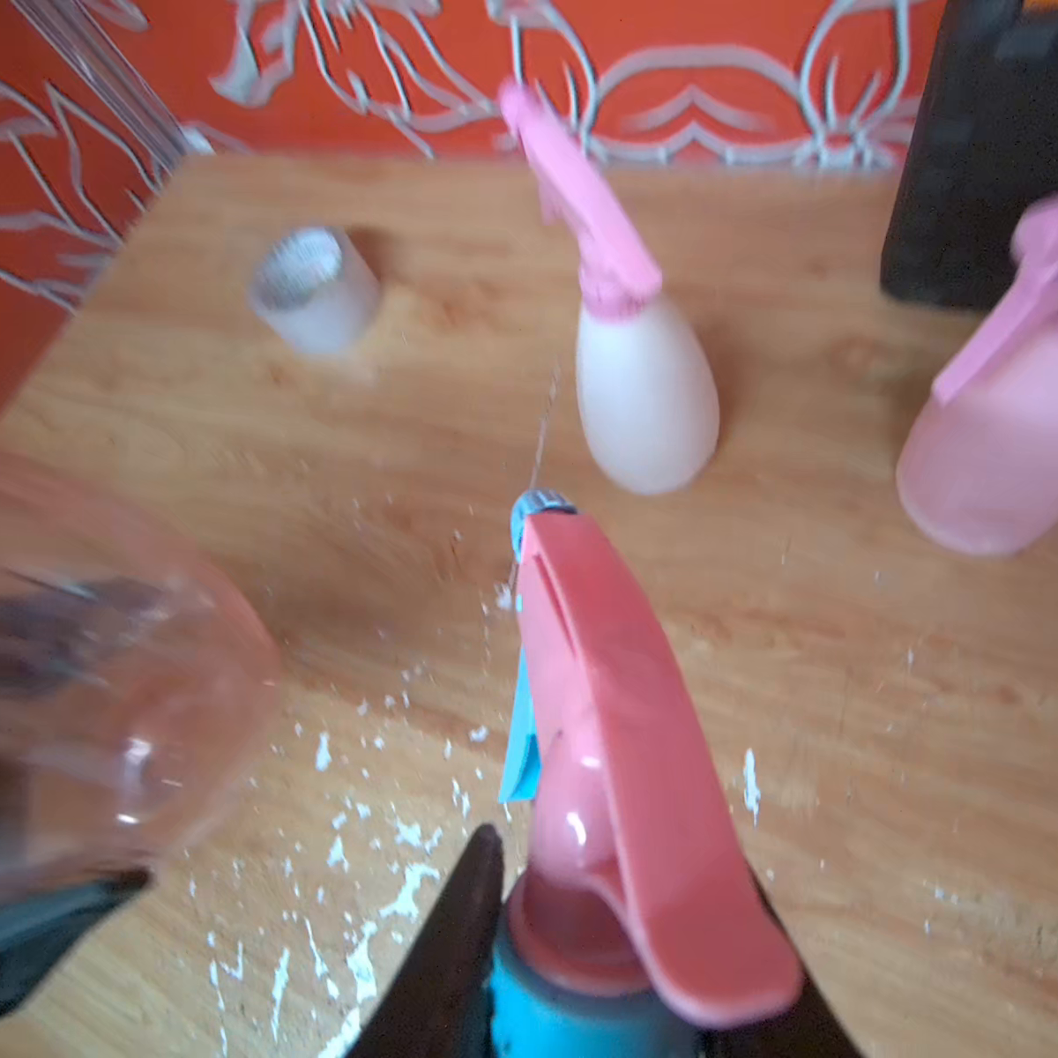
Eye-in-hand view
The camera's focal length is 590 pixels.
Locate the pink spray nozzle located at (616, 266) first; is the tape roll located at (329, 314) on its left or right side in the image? Left.
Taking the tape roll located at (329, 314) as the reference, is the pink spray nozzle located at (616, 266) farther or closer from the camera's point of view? Closer.
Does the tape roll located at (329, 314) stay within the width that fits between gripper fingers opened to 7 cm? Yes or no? No.
